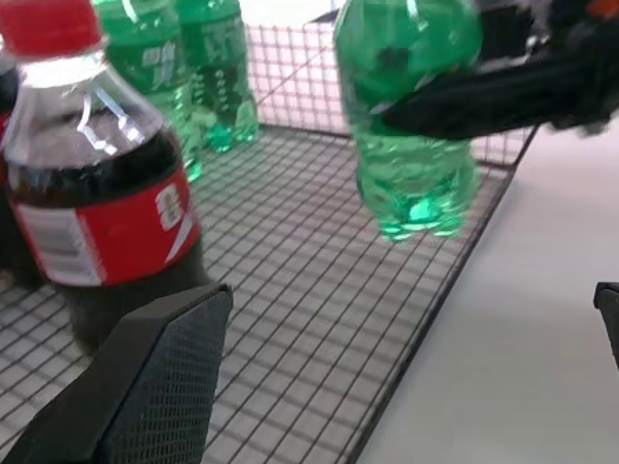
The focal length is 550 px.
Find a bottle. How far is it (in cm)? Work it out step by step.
Location: (98, 187)
Edges: (9, 189), (165, 122)
Apparent size = sqrt((165 - 9)^2 + (189 - 122)^2) = 170 px
Physical size: about 5.6 cm
Distance = focal length * physical size / apparent size = 550 * 5.6 / 170 = 18.1 cm
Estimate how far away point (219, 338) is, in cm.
9.8
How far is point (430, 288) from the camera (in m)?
0.287
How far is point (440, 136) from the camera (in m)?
0.219
